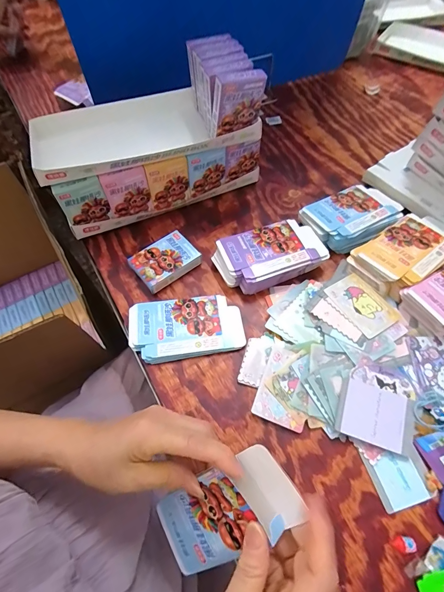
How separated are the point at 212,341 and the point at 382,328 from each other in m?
0.224

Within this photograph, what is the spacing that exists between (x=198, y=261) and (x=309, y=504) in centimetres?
34.4

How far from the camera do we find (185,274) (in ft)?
1.587

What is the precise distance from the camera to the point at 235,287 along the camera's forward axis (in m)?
0.472

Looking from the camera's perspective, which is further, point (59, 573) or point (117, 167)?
point (117, 167)

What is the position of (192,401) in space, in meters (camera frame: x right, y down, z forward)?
(-0.036, 0.132, 0.394)

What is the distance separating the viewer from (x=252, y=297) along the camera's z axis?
1.535 feet

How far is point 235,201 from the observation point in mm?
566

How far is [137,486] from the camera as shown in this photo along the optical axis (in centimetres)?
25.6

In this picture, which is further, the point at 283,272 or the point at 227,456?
the point at 283,272

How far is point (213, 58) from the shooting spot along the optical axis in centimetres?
44.0

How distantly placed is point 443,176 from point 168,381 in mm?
517

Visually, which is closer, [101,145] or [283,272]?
[283,272]

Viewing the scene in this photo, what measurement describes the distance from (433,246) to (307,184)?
24.0 centimetres

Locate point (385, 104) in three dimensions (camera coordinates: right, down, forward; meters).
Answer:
(0.369, -0.431, 0.706)

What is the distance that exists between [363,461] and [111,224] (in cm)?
48.2

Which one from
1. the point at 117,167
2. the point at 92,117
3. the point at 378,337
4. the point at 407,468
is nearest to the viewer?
the point at 407,468

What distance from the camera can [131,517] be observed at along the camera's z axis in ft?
1.070

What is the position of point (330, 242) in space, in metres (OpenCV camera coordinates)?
(0.168, -0.083, 0.484)

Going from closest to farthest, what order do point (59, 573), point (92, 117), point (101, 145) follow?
point (59, 573)
point (92, 117)
point (101, 145)

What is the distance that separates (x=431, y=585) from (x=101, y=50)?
2.634ft

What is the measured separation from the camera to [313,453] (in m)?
0.361

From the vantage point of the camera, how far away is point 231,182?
1.826 feet
